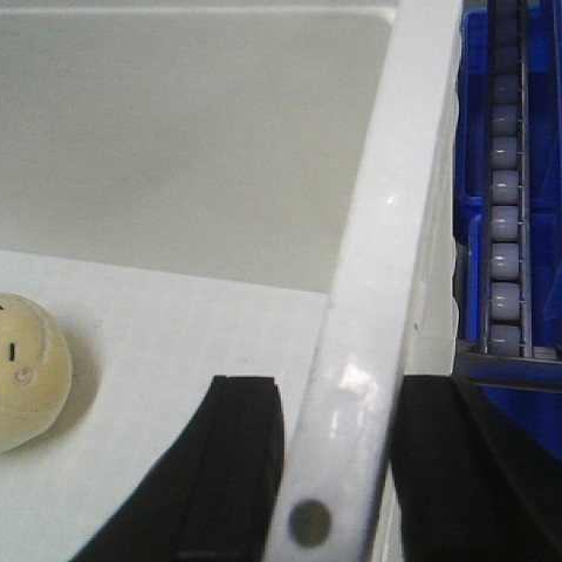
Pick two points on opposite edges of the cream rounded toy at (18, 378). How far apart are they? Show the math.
Real size ≈ 8.5 cm
Edges: (18, 295), (18, 446)
Size in pixels = 446 - 295 = 151 px
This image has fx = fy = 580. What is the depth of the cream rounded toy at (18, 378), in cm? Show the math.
Distance from the camera = focal length × real size / size in pixels = 580 × 8.5 / 151 = 32.6 cm
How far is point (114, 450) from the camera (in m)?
0.322
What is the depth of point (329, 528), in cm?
8.8
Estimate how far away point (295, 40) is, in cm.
17.7
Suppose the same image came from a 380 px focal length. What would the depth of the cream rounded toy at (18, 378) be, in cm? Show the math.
Distance from the camera = focal length × real size / size in pixels = 380 × 8.5 / 151 = 21.4 cm
